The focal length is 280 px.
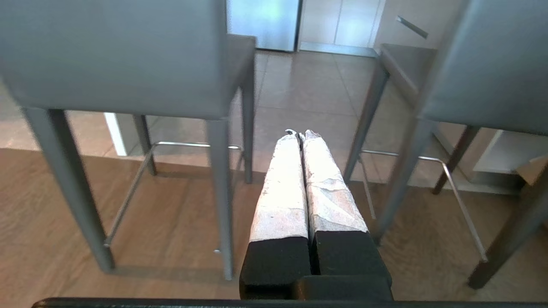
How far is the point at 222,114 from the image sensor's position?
466 millimetres

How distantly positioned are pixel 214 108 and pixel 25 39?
279 mm

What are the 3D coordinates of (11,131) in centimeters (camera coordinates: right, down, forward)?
(-116.8, -12.0, 122.4)

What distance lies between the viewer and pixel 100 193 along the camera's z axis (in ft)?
3.307

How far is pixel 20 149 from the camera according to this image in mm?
1138

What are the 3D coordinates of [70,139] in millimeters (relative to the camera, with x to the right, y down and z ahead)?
(-405, -37, 548)

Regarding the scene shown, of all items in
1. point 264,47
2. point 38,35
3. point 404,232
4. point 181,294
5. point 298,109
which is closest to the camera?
point 38,35

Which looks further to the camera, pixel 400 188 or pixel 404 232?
pixel 404 232

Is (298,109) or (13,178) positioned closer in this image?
(13,178)

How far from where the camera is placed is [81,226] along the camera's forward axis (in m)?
0.661

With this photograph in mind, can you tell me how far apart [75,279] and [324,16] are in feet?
7.859

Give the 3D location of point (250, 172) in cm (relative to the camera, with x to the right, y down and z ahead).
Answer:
(-9.4, 5.6, 107.0)

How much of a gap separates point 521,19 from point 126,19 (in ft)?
1.878

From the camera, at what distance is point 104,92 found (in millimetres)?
447

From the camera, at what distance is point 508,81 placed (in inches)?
18.53

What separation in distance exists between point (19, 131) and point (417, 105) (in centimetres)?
156.9

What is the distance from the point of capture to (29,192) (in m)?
0.975

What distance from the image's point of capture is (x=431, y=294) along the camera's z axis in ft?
2.598

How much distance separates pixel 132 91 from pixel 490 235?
118.2cm

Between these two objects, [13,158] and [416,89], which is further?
[13,158]

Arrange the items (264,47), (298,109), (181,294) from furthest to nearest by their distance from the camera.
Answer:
(264,47) > (298,109) > (181,294)

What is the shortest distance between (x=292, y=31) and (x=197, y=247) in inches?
80.19

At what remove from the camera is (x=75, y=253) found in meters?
0.822
